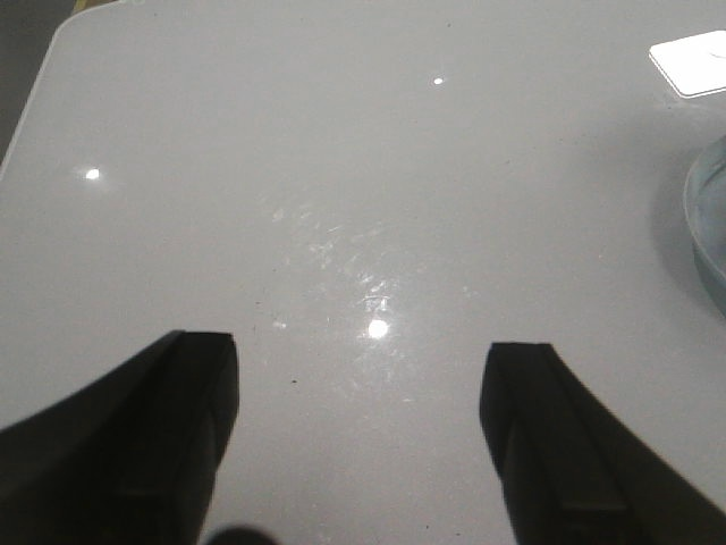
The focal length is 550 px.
Measured from the camera, the closer of the spot at pixel (346,343) and the spot at pixel (487,485) is the spot at pixel (487,485).
Straight-line distance, the spot at pixel (165,102) to the spot at pixel (495,58): 33 cm.
Taking depth into account, the spot at pixel (244,253) and the spot at pixel (346,343) are 12 cm apart.
The depth of the spot at pixel (275,68) is 58 cm.
Between the spot at pixel (495,58) and the spot at pixel (407,286), the one more in the foreground is the spot at pixel (407,286).
When the spot at pixel (165,102) and the spot at pixel (244,253) are compared by camera distance, the farther is the spot at pixel (165,102).
Between the spot at pixel (407,286) and the spot at pixel (275,68), the distance is 31 cm.
